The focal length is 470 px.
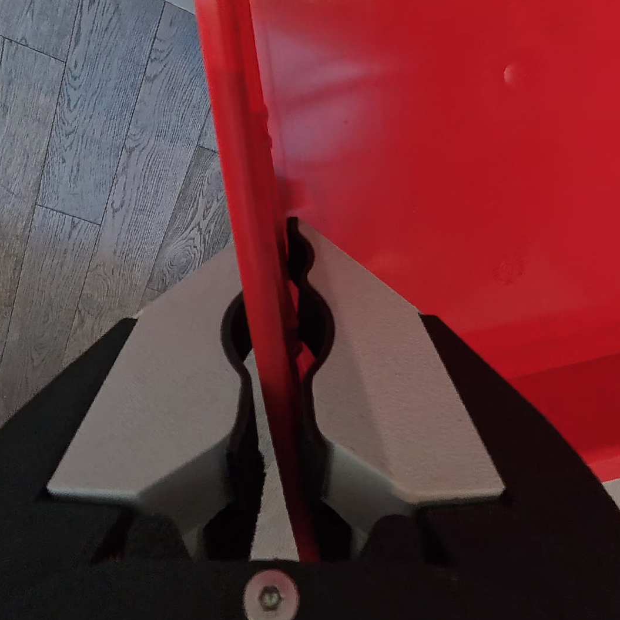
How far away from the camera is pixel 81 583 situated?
5.3 cm

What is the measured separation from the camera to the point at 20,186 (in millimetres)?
1138

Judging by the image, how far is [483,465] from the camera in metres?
0.07

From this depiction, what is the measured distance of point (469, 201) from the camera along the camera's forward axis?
185mm

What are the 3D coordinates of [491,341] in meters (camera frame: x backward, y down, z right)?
(-0.213, 0.012, 0.078)

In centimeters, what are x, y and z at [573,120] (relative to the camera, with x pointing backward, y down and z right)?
(-18.1, -7.5, 10.1)

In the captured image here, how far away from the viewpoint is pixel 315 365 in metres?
0.09

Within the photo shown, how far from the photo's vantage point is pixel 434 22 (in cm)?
15.6

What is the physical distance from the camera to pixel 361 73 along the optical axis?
15.7 centimetres

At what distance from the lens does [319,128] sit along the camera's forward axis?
161 millimetres

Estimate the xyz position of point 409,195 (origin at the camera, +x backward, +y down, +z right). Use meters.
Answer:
(-0.179, -0.045, 0.037)

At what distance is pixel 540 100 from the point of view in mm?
175
